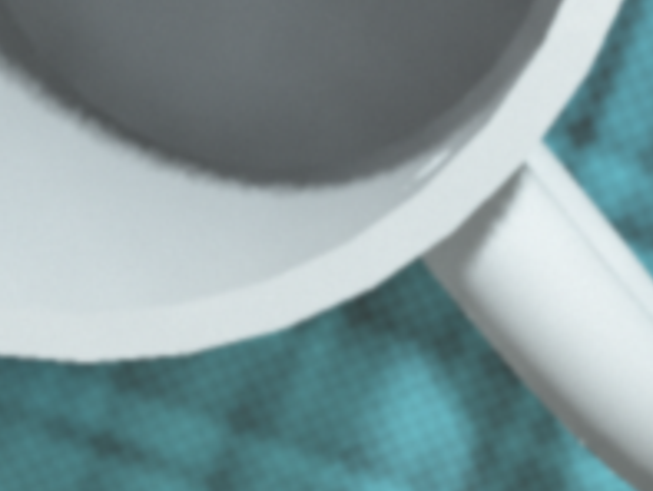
Taking 30 cm as the threshold, is the mug located at (117,51) beyond it from the camera? (yes/no) -> No
Taking 10 cm as the threshold, is pixel (323,456) beyond it from the camera? (yes/no) -> Yes
Taking 8.8 cm as the threshold, is pixel (379,101) beyond it from the camera? (yes/no) -> Yes
